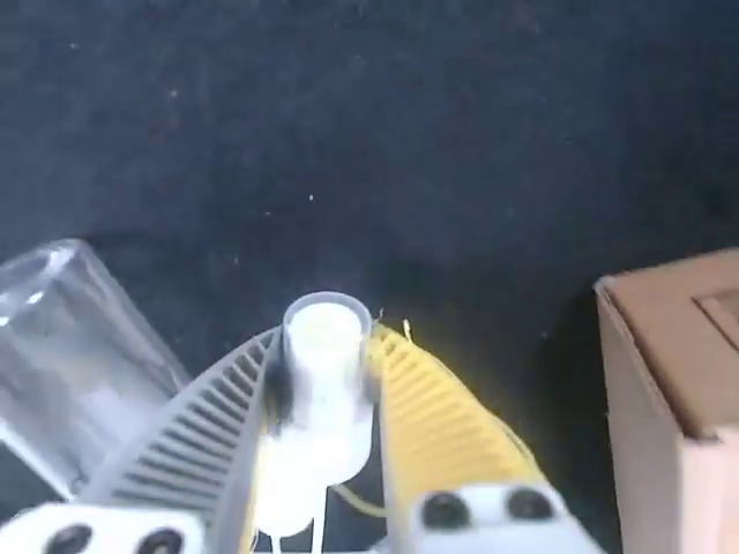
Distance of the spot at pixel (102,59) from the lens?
Approx. 4.3 inches.
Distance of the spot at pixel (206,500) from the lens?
Approx. 3.2 inches.
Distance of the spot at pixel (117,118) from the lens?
Approx. 4.6 inches.
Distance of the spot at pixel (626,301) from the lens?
Approx. 4.7 inches.
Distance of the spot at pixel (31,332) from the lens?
Approx. 5.8 inches.
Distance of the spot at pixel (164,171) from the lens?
Approx. 4.8 inches.
